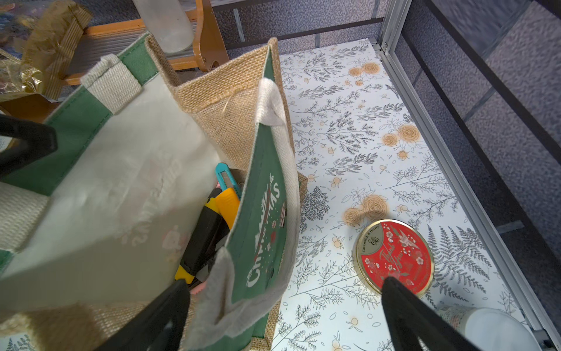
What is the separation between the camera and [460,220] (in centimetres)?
32.4

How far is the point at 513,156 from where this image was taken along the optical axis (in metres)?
0.31

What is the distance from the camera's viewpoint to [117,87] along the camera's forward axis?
0.19 m

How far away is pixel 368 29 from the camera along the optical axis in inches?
22.06

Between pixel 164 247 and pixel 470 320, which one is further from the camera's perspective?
pixel 164 247

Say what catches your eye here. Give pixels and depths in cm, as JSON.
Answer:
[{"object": "red round tin", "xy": [395, 256], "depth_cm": 27.2}, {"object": "white bottle", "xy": [491, 330], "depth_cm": 20.6}, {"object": "yellow art knife", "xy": [228, 204], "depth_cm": 31.2}]

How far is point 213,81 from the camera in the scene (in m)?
0.18

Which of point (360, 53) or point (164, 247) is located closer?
point (164, 247)

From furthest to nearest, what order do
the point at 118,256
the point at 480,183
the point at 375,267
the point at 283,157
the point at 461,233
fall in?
the point at 480,183, the point at 461,233, the point at 375,267, the point at 118,256, the point at 283,157

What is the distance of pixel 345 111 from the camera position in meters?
0.45

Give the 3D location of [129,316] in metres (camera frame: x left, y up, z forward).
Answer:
(0.102, -0.086, 0.130)

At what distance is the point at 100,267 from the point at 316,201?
29.3cm

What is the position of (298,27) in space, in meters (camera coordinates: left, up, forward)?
(-0.041, 0.379, 0.534)

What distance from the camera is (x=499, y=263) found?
12.04 inches

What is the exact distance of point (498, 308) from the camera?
0.891ft

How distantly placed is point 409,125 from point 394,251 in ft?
0.88

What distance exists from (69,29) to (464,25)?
0.70 metres

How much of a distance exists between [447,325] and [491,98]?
0.44 m
